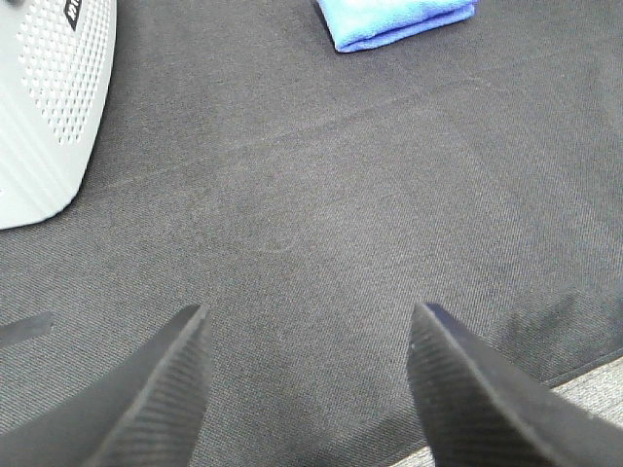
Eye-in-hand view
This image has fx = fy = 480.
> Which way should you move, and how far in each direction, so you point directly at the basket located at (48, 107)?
7.3 inches to the left / 0.7 inches up
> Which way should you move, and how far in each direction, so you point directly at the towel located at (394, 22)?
3.7 inches to the right / 3.1 inches up
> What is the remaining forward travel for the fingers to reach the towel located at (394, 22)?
about 16.9 inches
